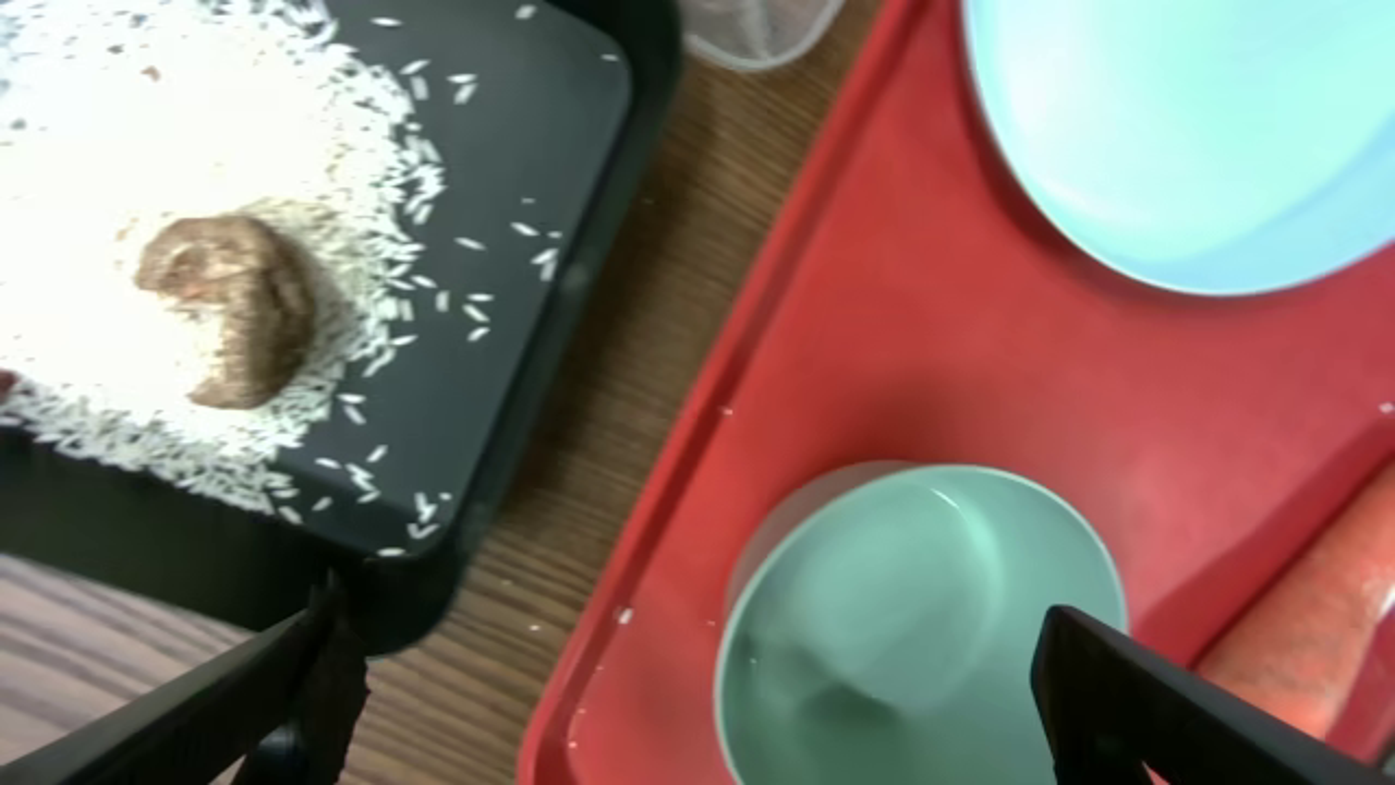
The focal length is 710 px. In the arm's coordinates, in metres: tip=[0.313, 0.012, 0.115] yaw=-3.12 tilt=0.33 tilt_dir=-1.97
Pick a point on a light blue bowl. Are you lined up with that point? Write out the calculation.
Light blue bowl: at (1189, 112)
Going straight down, the gripper lands at: (637, 441)
Offset right in the picture ≈ 0.174 m
Offset up in the picture ≈ 0.104 m
Picture right, in the arm's axes = (cos(yaw), sin(yaw)) = (cos(-3.12), sin(-3.12)) = (-1.000, -0.022)
Picture up, in the arm's axes = (-sin(yaw), cos(yaw)) = (0.022, -1.000)
Move = offset right × picture right + offset up × picture up = 0.174 × (-1.000, -0.022) + 0.104 × (0.022, -1.000) = (-0.172, -0.108) m
New position = tip + move = (0.313, 0.012) + (-0.172, -0.108) = (0.141, -0.096) m
Distance to move = √((-0.172)² + (-0.108)²) = 0.203 m
Lined up (within 0.02 m)? 0.203 ≥ 0.02, so no
